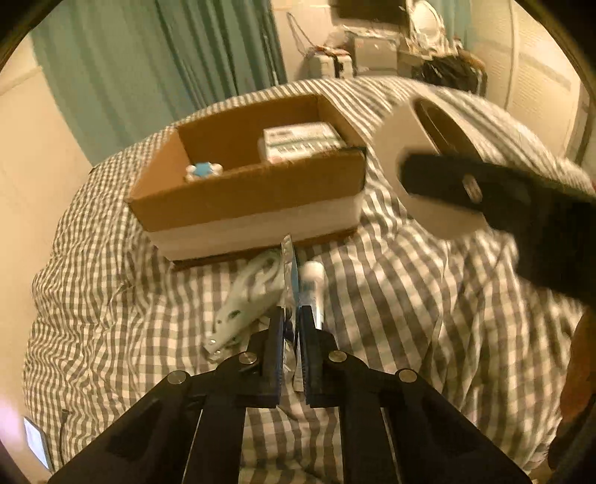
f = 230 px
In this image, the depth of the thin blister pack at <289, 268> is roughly 12.2cm.
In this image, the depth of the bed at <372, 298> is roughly 17.6cm.
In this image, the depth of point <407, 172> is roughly 7.8cm.
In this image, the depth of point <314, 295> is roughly 19.3cm.
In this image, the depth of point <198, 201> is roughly 17.4cm.
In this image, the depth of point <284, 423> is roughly 15.4cm.
